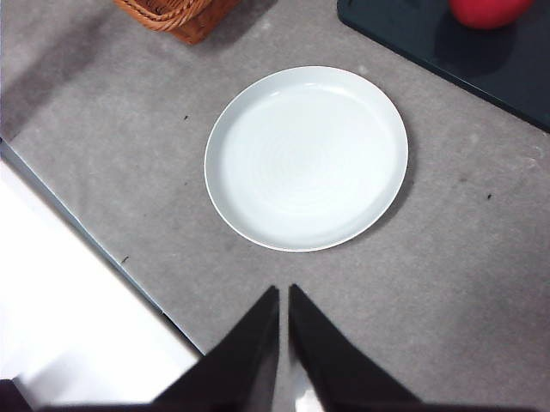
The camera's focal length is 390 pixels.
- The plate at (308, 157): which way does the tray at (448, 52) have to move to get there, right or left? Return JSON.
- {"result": "left"}
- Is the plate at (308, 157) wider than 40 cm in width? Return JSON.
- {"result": false}
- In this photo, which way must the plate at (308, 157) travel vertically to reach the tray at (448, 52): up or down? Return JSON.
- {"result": "up"}
